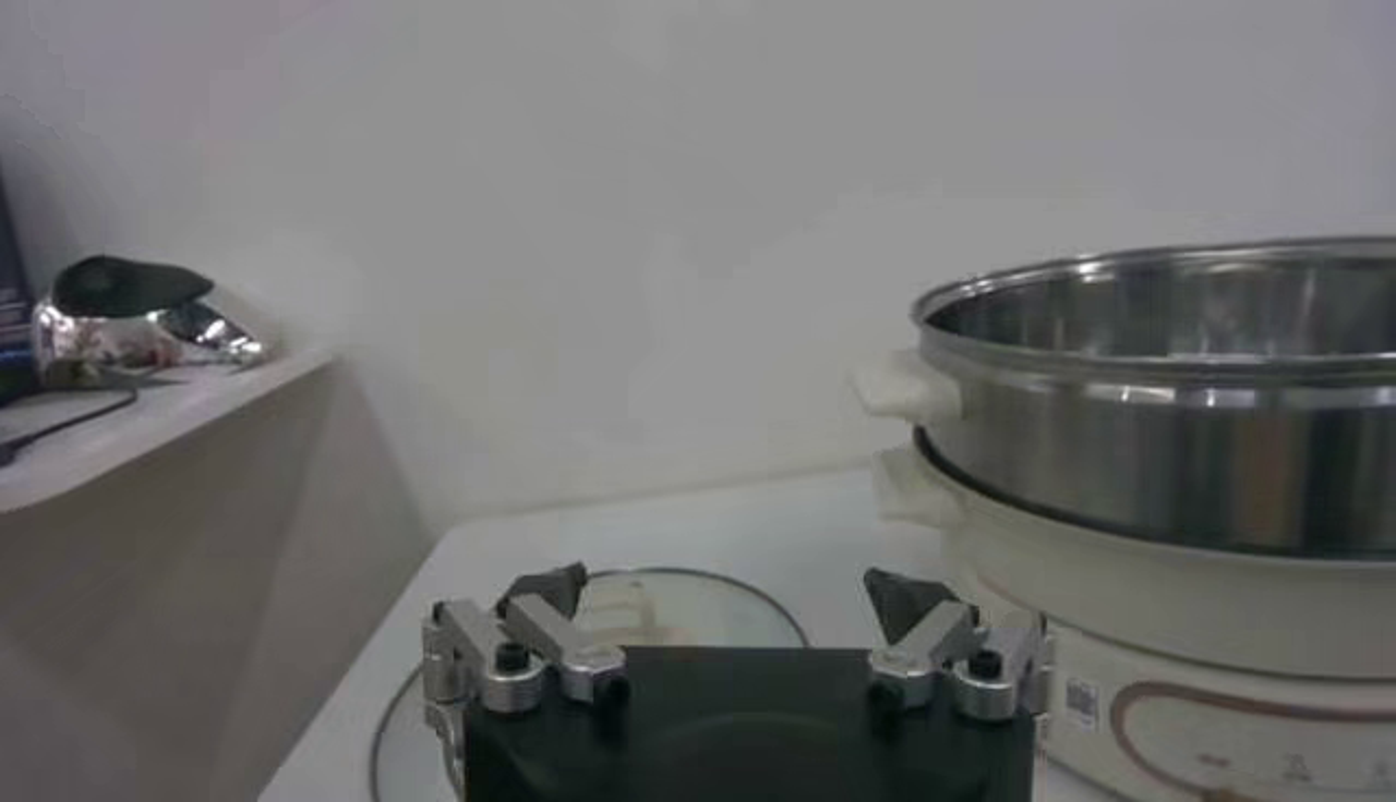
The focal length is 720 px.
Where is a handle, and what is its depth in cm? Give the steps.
Location: (904, 391)
Edges: (853, 386), (958, 386)
Apparent size = 958 - 853 = 105 px
Real size: about 5.2 cm
Distance from the camera = focal length * real size / apparent size = 720 * 5.2 / 105 = 35.7 cm
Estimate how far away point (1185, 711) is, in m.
0.29
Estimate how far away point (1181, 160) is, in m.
0.66
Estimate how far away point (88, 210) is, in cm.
67.5
